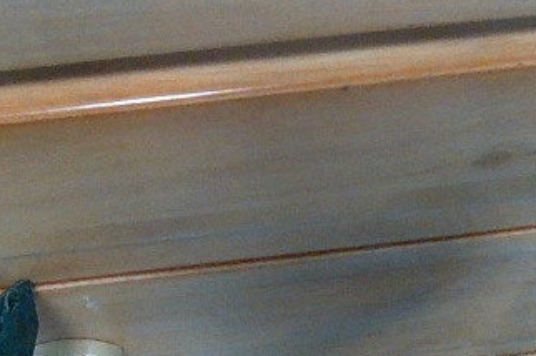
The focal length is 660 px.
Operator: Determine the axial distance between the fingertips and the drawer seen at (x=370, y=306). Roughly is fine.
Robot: 0.01 m.
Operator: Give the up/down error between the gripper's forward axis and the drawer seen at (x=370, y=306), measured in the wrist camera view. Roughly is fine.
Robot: 0.01 m down.
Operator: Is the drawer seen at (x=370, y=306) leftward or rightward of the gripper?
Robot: Right.
